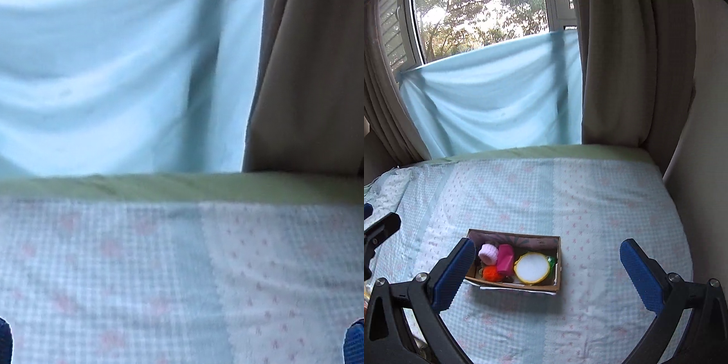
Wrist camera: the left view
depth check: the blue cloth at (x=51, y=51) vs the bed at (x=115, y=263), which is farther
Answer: Seen from the camera, of the blue cloth at (x=51, y=51) and the bed at (x=115, y=263) the further one is the blue cloth.
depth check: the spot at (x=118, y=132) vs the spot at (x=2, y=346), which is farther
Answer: Seen from the camera, of the spot at (x=118, y=132) and the spot at (x=2, y=346) the further one is the spot at (x=118, y=132).
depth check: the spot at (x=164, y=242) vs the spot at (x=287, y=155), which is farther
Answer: Seen from the camera, of the spot at (x=164, y=242) and the spot at (x=287, y=155) the further one is the spot at (x=287, y=155).
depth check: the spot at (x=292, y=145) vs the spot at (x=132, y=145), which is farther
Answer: Seen from the camera, of the spot at (x=292, y=145) and the spot at (x=132, y=145) the further one is the spot at (x=132, y=145).
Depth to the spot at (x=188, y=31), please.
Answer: In this image, the depth of the spot at (x=188, y=31) is roughly 99.9 centimetres.
